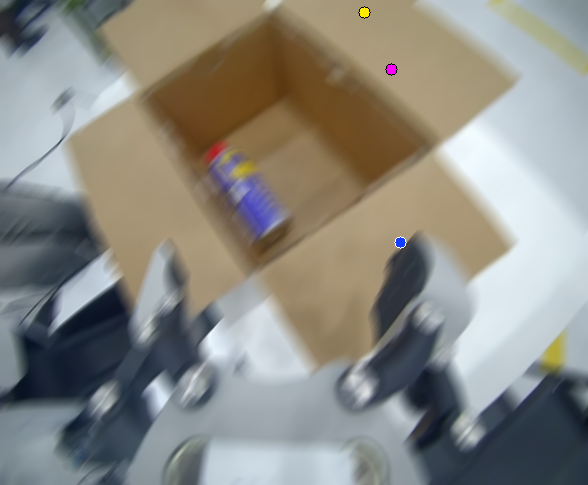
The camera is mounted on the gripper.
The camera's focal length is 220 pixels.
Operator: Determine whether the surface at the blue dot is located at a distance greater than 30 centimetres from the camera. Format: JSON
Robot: {"estimate": false}
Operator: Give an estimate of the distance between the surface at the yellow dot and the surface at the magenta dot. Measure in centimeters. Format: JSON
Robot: {"estimate_cm": 10.0}
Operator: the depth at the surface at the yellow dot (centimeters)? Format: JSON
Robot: {"estimate_cm": 26.3}
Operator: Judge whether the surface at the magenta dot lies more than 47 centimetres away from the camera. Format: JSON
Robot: {"estimate": false}
